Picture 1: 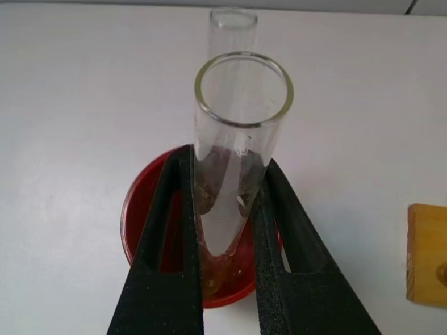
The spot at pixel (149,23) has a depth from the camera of 13 in.
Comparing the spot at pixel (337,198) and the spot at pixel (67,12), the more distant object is the spot at pixel (67,12).
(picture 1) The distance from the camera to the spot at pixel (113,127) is 12 in.
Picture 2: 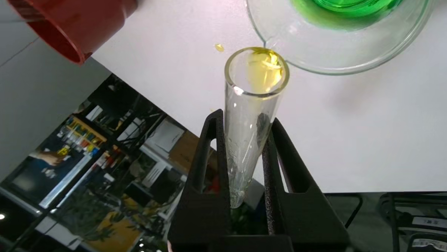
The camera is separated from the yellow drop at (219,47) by 10 in.
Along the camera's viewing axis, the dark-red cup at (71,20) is 8 in out.
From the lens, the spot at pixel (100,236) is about 127 in away.
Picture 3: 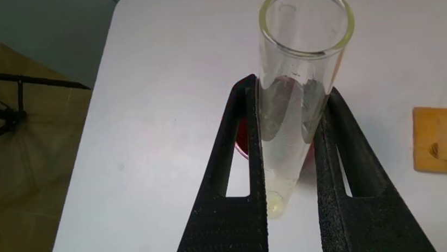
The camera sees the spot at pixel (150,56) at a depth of 19 in.
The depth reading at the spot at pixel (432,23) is 15 in.
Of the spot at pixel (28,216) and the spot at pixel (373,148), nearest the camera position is the spot at pixel (373,148).
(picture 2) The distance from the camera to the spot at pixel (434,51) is 6 in.
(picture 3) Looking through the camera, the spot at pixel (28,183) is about 58 in away.
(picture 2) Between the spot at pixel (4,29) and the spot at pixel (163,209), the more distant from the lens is the spot at pixel (163,209).
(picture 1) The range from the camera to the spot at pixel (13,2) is 14 in.
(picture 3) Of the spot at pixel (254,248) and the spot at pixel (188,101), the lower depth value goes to the spot at pixel (254,248).
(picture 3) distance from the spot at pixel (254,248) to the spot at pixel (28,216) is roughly 62 in
